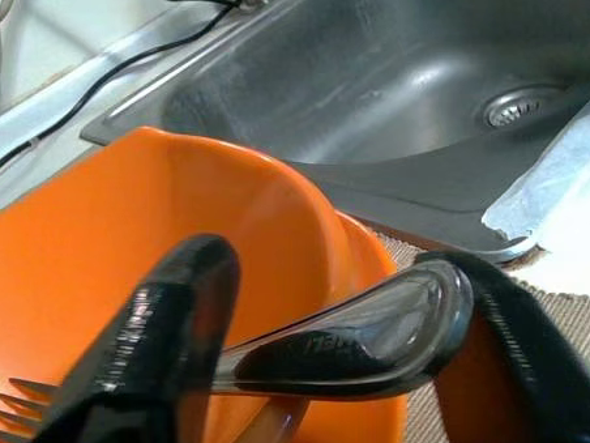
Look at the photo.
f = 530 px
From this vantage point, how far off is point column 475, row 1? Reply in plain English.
Depth: 65.2 cm.
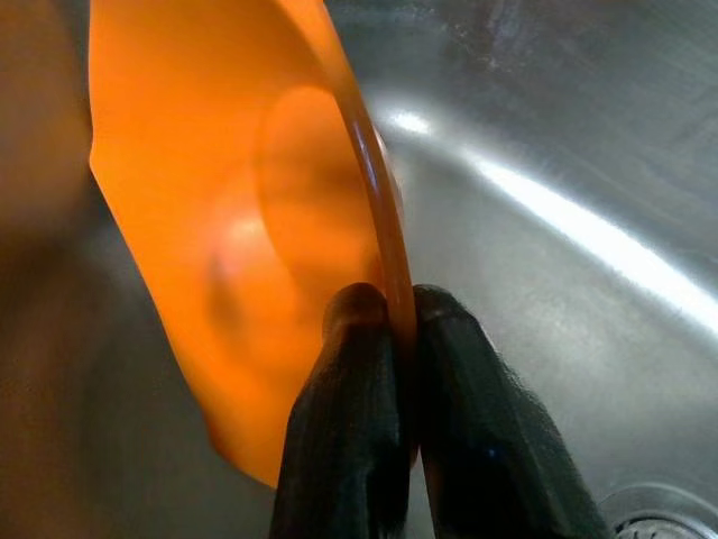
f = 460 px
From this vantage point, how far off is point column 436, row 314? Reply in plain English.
Depth: 7.4 cm.
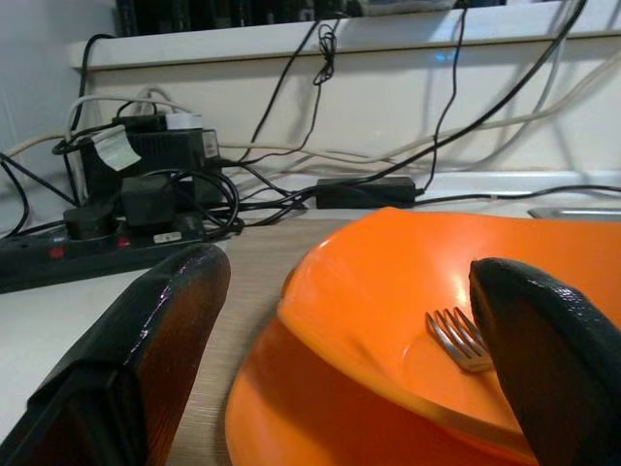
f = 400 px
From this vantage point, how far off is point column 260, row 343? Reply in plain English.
Depth: 18.6 cm.
